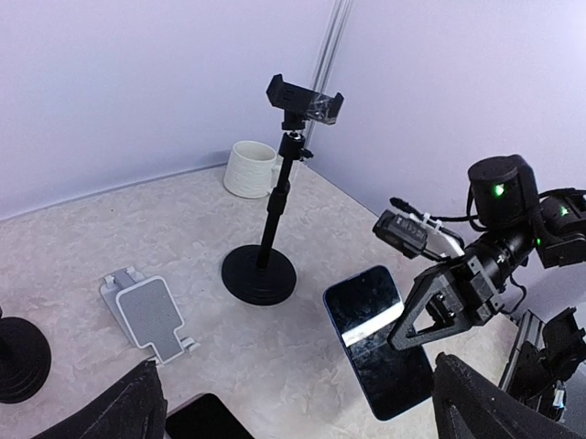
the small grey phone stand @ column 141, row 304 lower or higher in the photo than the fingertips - Higher.
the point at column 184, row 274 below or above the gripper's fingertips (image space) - Above.
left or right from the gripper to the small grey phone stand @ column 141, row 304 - Left.
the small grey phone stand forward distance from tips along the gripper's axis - 0.190 m.
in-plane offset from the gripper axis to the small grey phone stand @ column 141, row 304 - 0.170 m left and 0.140 m down.
